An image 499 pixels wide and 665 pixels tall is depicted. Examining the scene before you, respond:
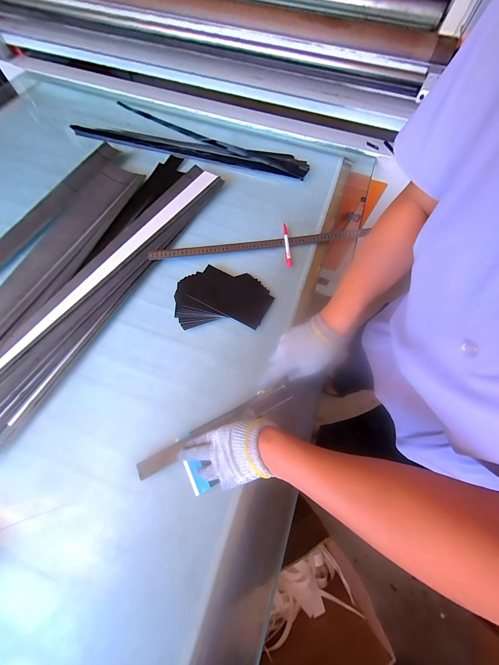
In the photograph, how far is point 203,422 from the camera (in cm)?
42.4

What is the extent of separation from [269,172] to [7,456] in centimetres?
90.1

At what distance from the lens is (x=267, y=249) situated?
583mm

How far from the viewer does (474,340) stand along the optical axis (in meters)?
0.16

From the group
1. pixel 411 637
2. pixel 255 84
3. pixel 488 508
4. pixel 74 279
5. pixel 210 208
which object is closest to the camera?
pixel 488 508

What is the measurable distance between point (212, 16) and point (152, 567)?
51.49 inches

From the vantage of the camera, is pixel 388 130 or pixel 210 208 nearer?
pixel 210 208

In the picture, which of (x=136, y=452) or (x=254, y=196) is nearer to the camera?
(x=136, y=452)

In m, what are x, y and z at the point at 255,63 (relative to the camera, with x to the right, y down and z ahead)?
(0.019, -0.798, 0.671)

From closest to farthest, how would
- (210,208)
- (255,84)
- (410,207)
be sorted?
1. (410,207)
2. (210,208)
3. (255,84)

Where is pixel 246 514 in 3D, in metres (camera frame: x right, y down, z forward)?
(-0.005, 0.292, 0.363)

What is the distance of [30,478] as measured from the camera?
1.296ft

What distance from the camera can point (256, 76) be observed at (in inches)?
27.39

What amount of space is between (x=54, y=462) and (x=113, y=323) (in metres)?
0.27

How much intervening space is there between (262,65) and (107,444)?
1.07 meters

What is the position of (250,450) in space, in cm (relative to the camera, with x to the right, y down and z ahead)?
(0.1, 16.1, 30.9)

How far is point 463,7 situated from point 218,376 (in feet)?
5.14

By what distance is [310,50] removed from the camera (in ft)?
2.06

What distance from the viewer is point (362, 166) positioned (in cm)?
77.8

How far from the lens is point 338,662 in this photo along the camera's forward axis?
555 millimetres

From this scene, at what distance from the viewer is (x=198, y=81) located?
2.519ft

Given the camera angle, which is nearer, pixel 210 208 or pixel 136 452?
pixel 136 452

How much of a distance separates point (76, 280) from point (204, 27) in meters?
0.82
